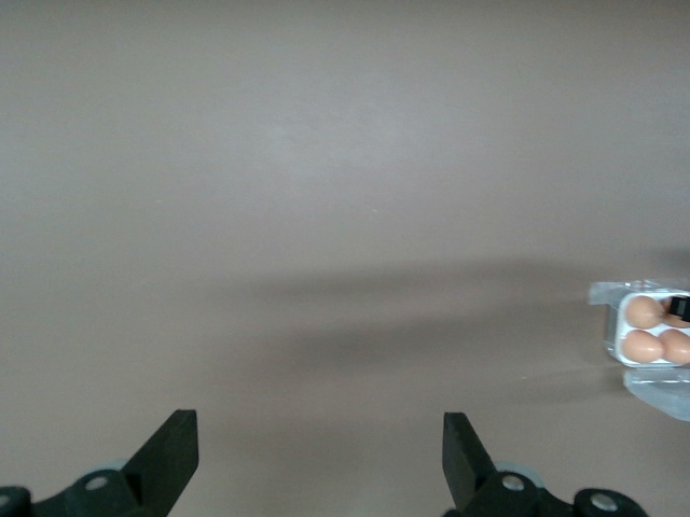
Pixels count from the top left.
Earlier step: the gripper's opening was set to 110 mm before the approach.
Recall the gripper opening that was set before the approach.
110 mm
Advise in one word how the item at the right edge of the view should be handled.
Gently
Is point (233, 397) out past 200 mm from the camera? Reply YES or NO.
YES
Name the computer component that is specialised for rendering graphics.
The GPU
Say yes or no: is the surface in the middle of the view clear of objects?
Yes, it's clear
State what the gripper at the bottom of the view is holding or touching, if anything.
Nothing
